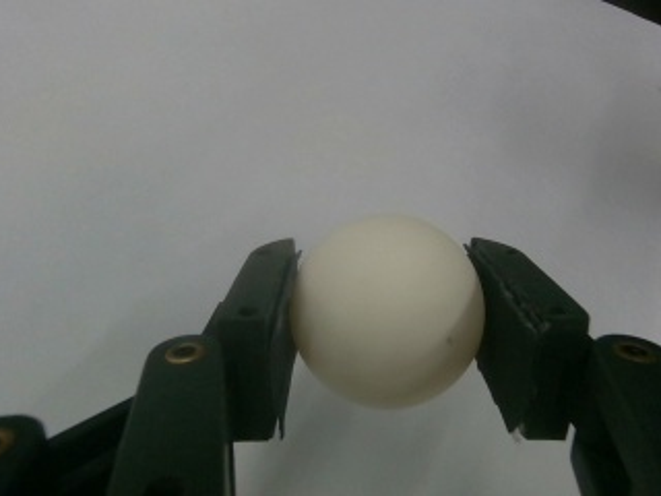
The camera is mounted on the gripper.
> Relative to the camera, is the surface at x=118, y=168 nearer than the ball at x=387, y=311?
No
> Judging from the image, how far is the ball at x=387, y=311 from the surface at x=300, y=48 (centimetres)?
Around 20.7 cm
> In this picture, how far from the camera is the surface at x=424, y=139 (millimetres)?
Around 215 mm
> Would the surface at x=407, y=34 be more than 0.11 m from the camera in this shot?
Yes
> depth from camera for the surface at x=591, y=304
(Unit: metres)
Around 0.177 m
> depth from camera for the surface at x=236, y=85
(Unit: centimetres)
Around 21.5 cm
